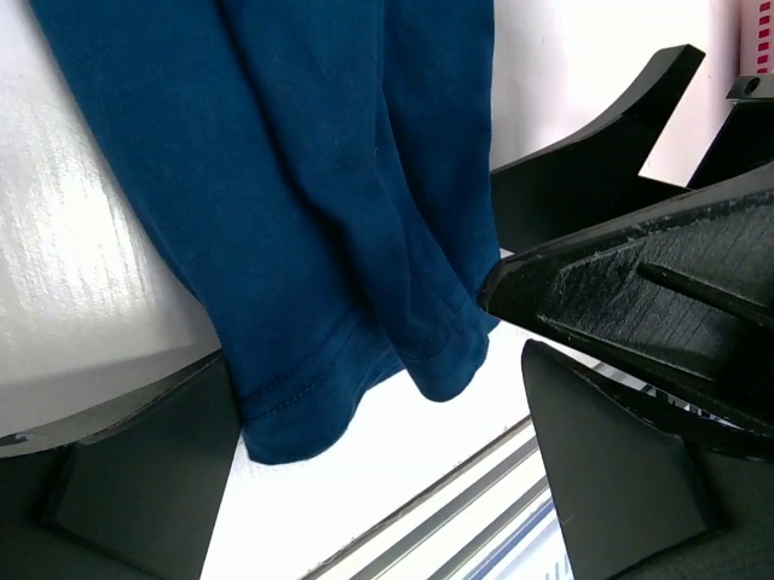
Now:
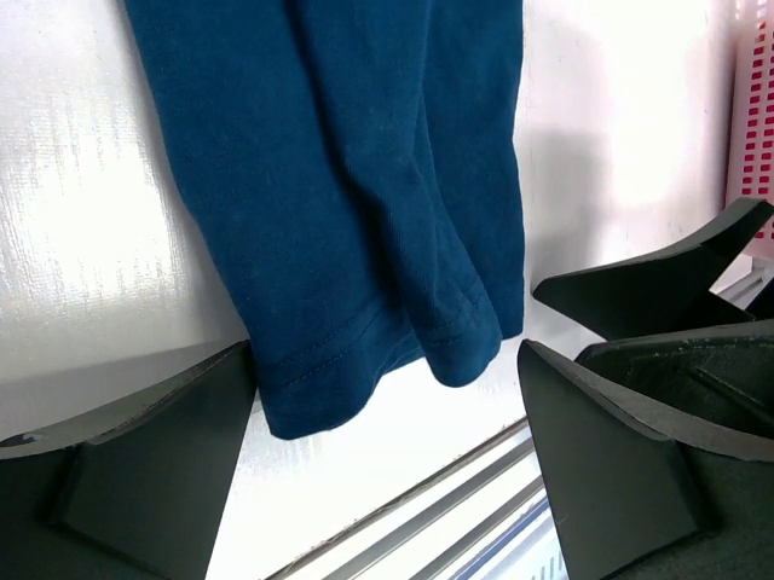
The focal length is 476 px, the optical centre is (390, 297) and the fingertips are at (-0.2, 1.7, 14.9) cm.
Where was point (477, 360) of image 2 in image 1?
[461, 372]
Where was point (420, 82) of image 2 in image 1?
[375, 87]
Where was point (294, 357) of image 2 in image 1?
[262, 391]
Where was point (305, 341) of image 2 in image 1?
[273, 375]
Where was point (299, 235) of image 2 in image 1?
[257, 265]
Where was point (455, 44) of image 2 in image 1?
[414, 34]
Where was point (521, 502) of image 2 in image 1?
[527, 503]
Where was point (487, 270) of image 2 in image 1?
[469, 272]
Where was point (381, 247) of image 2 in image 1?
[350, 264]
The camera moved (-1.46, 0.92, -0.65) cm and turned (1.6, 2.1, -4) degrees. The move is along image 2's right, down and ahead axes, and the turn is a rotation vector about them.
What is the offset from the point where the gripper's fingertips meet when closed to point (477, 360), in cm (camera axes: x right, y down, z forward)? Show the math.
Same point in image 1: (461, 372)
Lens distortion: small
Without the rotation = (461, 372) rotated by (-1.6, -2.1, 4) degrees = (438, 389)
Parallax in x = 438 - 477 = -39 px
Pixels from centre = 438 - 390 = 48 px
Depth = (focal length * move right - pixels from centre * move ahead) / parallax = (476 * (-1.46) - 48 * (-0.65)) / (-39) = (-694.96 - (-31.2)) / (-39) = -663.76 / (-39) = 17.0 cm
Right of the camera = (x - centre x) * depth / focal length = (477 - 390) * 17.0 / 476 = 3.1 cm
Down from the camera = (y - centre y) * depth / focal length = (360 - 297) * 17.0 / 476 = 2.2 cm
Offset = (right, down, depth) - fingertips = (3.1, 2.2, 17.0) - (-0.2, 1.7, 14.9) = (3.3, 0.5, 2.1) cm
Between the fingers? no
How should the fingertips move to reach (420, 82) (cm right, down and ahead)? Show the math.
Same point in image 1: (375, 87)
Lens distortion: small
Without the rotation = (375, 87) rotated by (-1.6, -2.1, 4) degrees = (372, 101)
Parallax in x = 372 - 420 = -48 px
Pixels from centre = 372 - 390 = -18 px
Depth = (focal length * move right - pixels from centre * move ahead) / parallax = (476 * (-1.46) - (-18) * (-0.65)) / (-48) = (-694.96 - 11.7) / (-48) = -706.66 / (-48) = 14.7 cm
Right of the camera = (x - centre x) * depth / focal length = (420 - 390) * 14.7 / 476 = 0.9 cm
Down from the camera = (y - centre y) * depth / focal length = (82 - 297) * 14.7 / 476 = -6.6 cm
Offset = (right, down, depth) - fingertips = (0.9, -6.6, 14.7) - (-0.2, 1.7, 14.9) = (1.1, -8.3, -0.2) cm
Between the fingers? no
